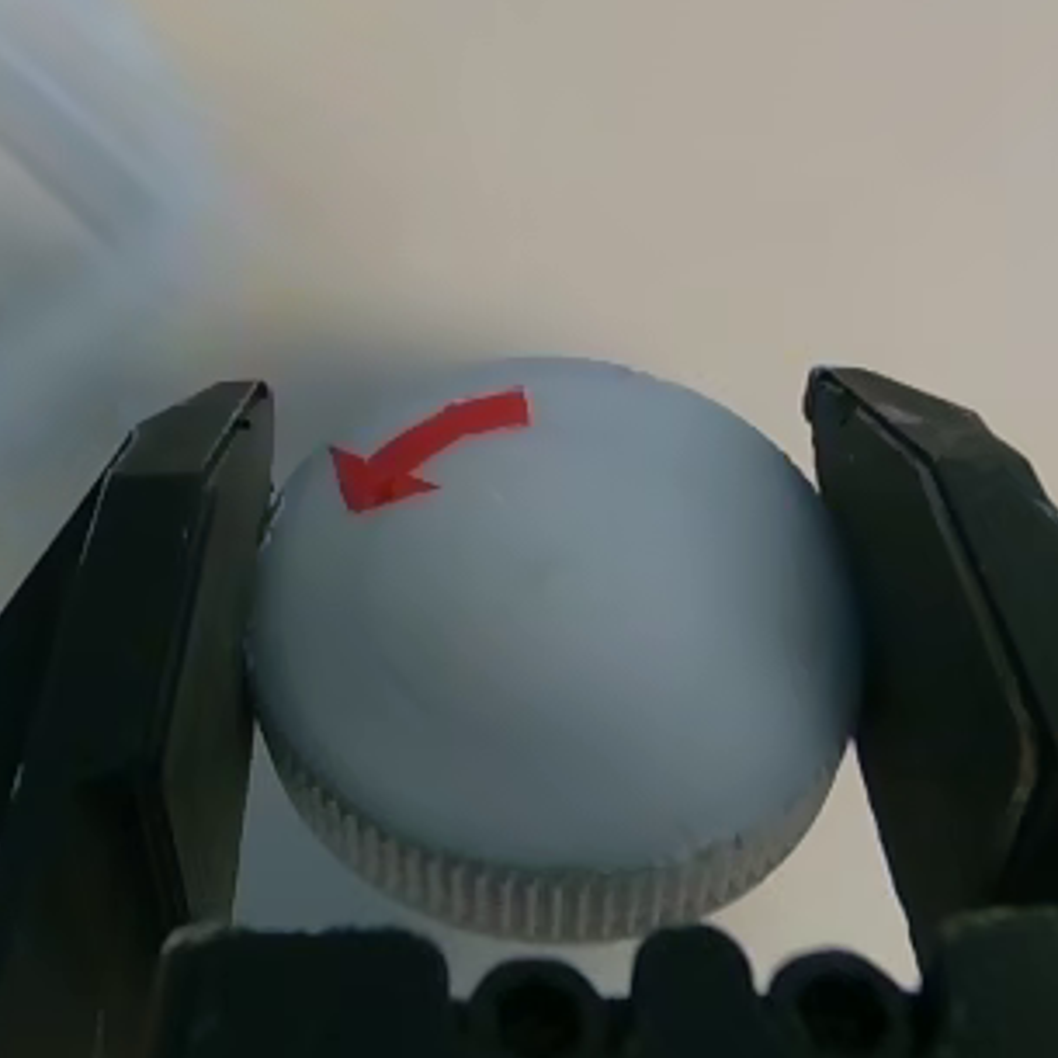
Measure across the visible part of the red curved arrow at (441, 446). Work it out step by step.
Physical span ≈ 1.7 cm
Edge pixels: (342, 484), (530, 413)
Span in the image = √((530 − 342)² + (484 − 413)²) = 201 px
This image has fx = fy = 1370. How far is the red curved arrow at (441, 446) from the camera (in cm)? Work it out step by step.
Distance from the camera = focal length × physical span ÷ span in the image = 1370 × 1.7 ÷ 201 = 11.6 cm
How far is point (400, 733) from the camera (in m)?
0.10
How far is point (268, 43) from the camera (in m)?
0.21
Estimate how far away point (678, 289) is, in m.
0.20
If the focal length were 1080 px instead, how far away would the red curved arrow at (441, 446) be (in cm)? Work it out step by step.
Distance from the camera = focal length × physical span ÷ span in the image = 1080 × 1.7 ÷ 201 = 9.1 cm
